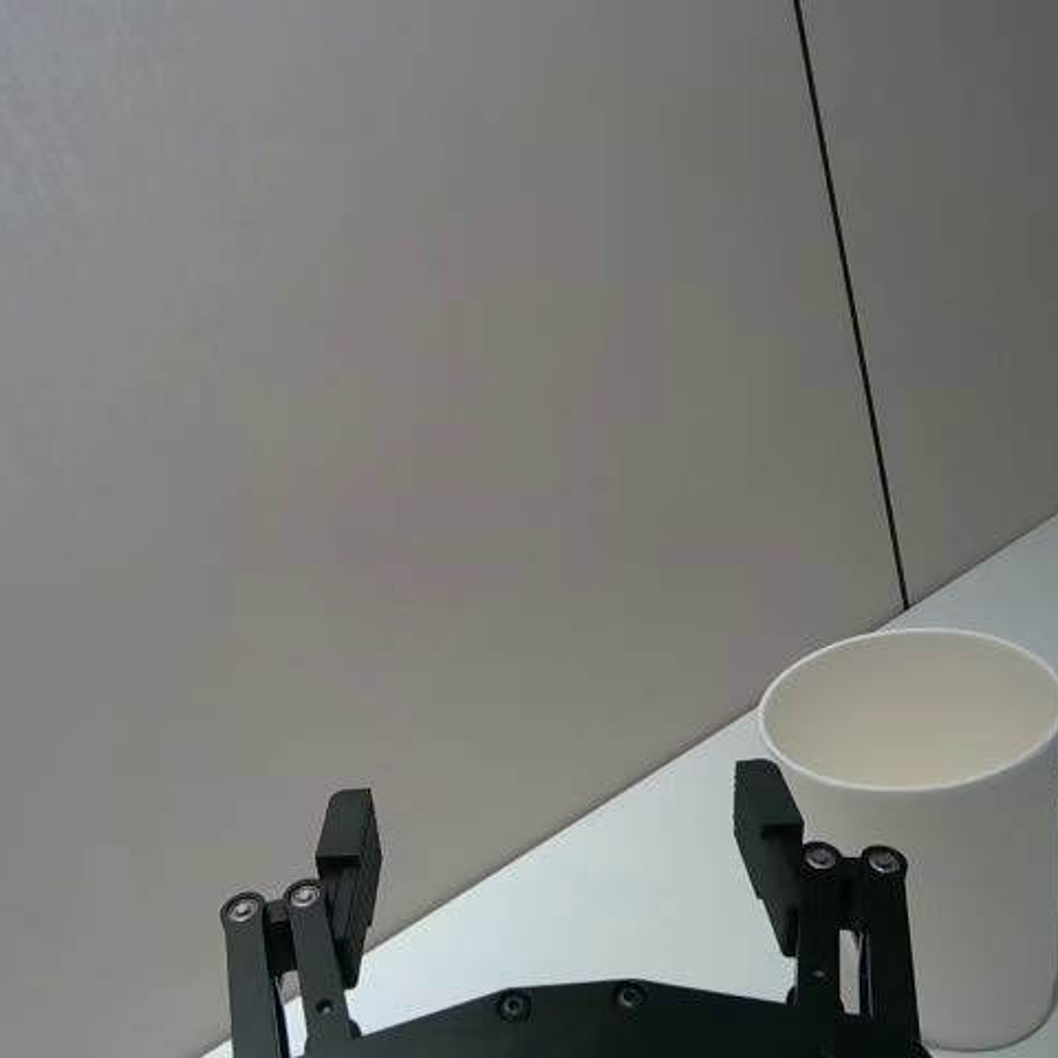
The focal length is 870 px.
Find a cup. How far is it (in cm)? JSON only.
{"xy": [911, 739], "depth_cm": 30.4}
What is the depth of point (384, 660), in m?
0.385
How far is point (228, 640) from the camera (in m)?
0.351
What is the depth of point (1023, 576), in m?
0.534
